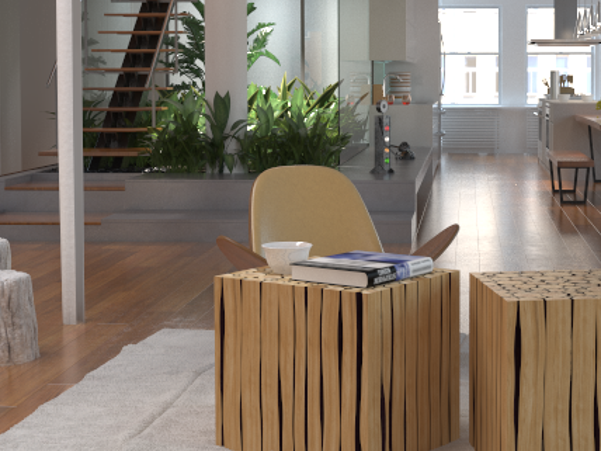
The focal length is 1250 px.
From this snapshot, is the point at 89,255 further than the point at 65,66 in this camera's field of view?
Yes

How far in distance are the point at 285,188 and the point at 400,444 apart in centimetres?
175

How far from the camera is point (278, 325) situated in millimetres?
3577

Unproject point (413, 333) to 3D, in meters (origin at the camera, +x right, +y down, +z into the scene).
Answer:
(0.32, 0.31, 3.57)

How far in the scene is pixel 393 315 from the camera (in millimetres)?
3481

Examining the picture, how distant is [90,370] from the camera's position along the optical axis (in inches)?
190

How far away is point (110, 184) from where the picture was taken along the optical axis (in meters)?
9.36

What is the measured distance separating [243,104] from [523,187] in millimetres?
3824

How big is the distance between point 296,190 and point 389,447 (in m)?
1.78

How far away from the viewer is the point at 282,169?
16.8ft

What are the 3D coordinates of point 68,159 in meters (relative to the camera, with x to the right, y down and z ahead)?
(-1.02, -0.30, 5.61)

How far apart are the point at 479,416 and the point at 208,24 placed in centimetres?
643

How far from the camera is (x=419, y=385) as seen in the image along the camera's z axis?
11.8 ft

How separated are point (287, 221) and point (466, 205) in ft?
19.1

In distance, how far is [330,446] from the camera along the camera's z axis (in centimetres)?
350

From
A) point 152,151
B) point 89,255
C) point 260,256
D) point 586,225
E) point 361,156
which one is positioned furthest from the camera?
point 361,156

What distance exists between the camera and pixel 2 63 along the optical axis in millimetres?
13200

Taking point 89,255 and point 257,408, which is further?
point 89,255

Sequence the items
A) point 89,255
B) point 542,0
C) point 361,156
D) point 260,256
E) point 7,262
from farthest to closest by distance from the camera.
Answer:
point 542,0 > point 361,156 > point 89,255 > point 7,262 > point 260,256

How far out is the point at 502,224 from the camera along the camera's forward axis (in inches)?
366

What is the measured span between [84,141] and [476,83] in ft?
28.4

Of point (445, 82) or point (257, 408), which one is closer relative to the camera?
point (257, 408)

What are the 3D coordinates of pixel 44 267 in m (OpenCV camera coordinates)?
(-1.48, 0.24, 7.42)
